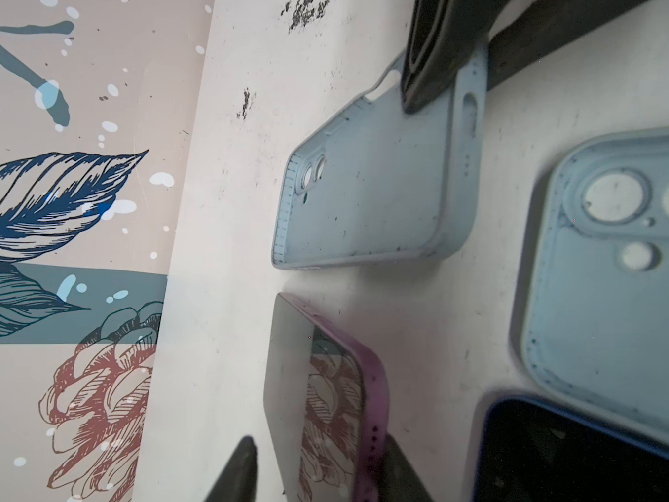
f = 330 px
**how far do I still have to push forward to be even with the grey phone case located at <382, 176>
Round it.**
~7cm

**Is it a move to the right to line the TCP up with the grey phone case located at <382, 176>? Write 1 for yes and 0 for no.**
1

